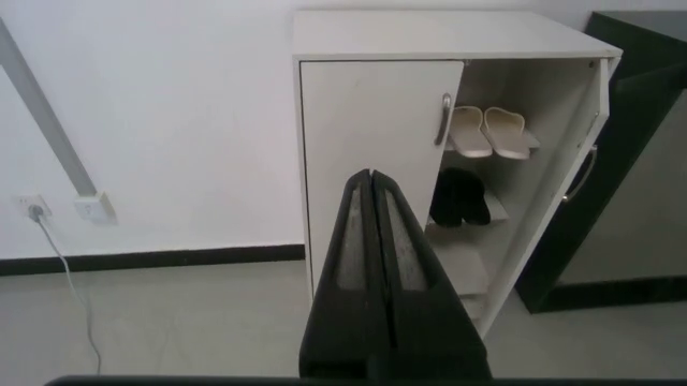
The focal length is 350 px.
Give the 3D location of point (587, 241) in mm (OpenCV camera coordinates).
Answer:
(597, 107, 836)

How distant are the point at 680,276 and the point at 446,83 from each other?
1.116 m

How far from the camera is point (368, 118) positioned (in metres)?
0.551

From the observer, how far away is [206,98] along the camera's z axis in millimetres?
797

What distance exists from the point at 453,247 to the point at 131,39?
971 millimetres

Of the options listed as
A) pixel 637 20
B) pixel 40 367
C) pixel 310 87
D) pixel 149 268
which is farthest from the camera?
pixel 149 268

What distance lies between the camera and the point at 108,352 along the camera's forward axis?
950 millimetres

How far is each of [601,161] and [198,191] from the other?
0.986 m

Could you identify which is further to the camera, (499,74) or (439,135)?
(499,74)

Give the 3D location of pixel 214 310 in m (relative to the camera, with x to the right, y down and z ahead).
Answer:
(-0.378, 0.336, 1.038)

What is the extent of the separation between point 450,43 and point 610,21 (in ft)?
1.484

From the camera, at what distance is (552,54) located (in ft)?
1.710

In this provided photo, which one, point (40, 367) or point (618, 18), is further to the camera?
point (40, 367)

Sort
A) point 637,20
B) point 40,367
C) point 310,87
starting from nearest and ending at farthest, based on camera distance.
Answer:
point 310,87 < point 637,20 < point 40,367

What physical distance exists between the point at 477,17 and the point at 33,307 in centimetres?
140.3

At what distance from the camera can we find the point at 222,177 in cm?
94.0

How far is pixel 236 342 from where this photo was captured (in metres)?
0.975

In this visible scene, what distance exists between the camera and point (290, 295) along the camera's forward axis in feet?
3.534

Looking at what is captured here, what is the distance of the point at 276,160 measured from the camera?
0.921 meters

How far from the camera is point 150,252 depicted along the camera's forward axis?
3.552 ft

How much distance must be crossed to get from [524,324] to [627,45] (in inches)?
30.35

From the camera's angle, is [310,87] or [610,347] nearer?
[310,87]

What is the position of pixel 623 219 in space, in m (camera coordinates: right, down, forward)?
(0.657, 0.050, 0.803)
